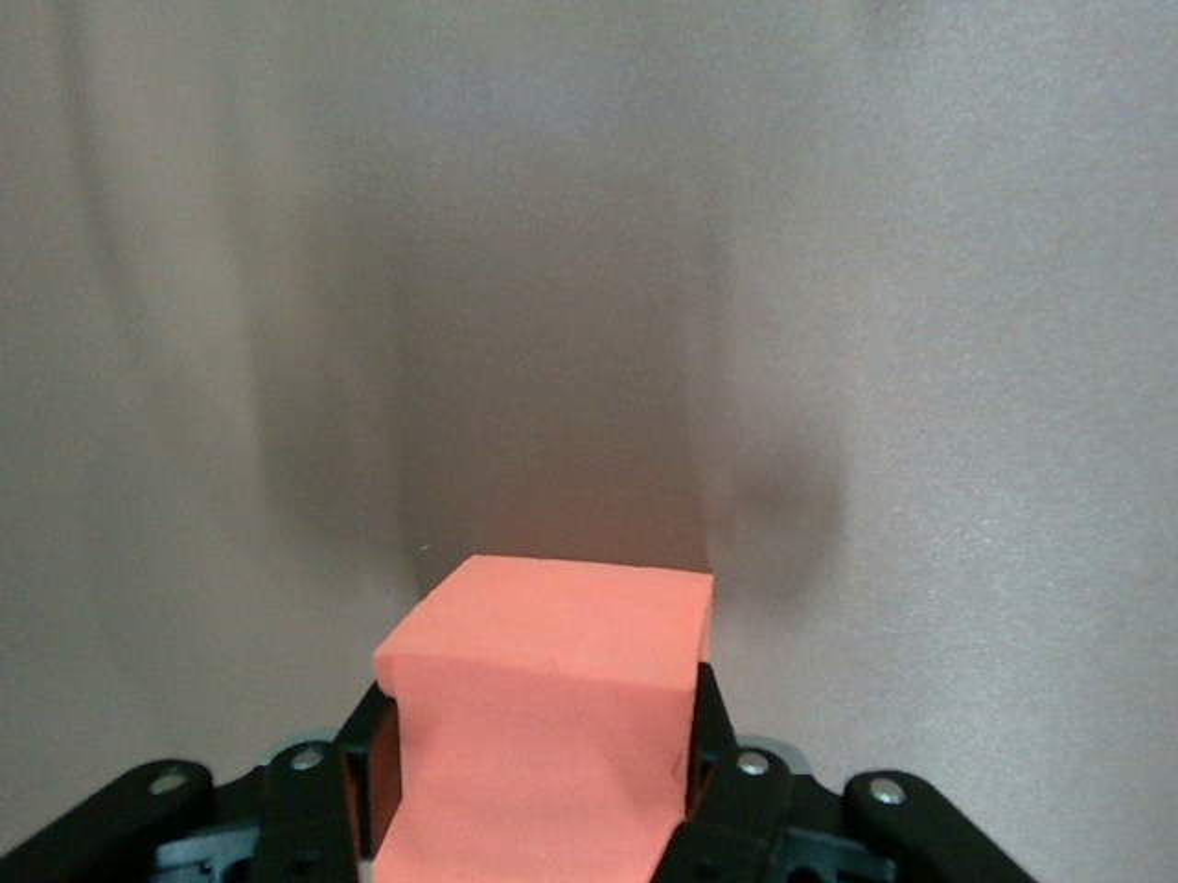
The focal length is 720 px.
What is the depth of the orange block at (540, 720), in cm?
13.4
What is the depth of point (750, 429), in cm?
16.5
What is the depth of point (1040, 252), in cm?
14.4
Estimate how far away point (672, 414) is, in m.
0.169
